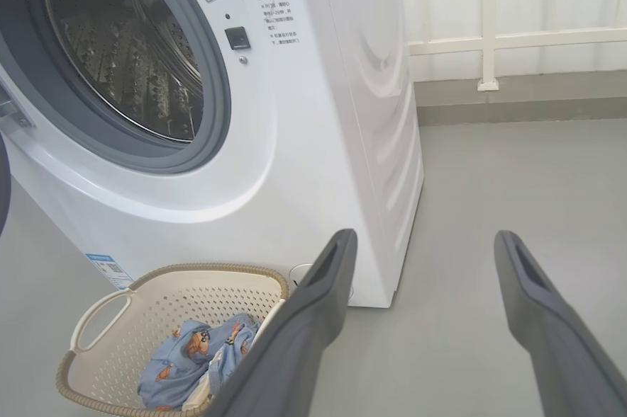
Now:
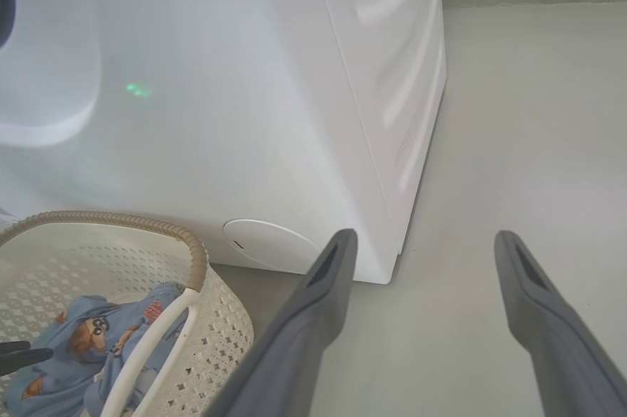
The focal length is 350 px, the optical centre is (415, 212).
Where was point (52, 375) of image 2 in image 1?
[175, 366]
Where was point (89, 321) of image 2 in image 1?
[198, 333]
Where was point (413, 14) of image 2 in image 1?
[401, 146]
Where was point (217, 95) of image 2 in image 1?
[314, 197]
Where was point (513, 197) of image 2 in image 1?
[469, 253]
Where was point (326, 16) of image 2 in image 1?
[365, 163]
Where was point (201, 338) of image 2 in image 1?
hidden
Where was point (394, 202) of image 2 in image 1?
[392, 254]
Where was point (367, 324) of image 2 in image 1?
[375, 335]
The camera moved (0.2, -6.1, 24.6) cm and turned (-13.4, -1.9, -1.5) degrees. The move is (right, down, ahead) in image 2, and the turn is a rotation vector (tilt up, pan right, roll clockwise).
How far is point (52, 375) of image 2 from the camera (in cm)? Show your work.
Same point in image 1: (175, 366)
Lens distortion: too large to triangulate
Depth ≈ 31.6 cm
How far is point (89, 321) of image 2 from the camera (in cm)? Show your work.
Same point in image 1: (198, 333)
Lens distortion: too large to triangulate
Depth ≈ 34.4 cm
